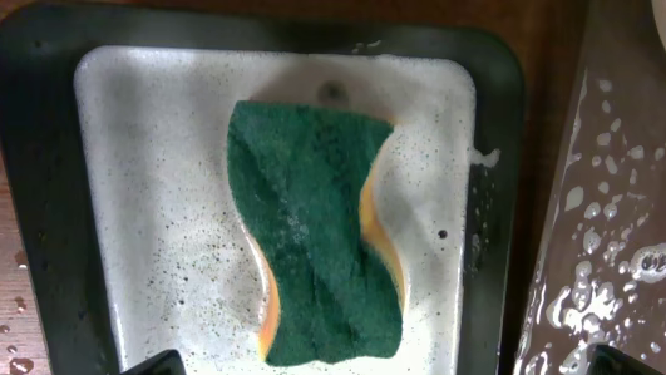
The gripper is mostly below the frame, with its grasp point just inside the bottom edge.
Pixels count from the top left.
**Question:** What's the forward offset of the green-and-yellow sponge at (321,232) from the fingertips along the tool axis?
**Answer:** Approx. 8.4 cm

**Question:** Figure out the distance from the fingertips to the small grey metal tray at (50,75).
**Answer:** Approx. 18.3 cm

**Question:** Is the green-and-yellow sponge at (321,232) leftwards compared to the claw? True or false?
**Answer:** True

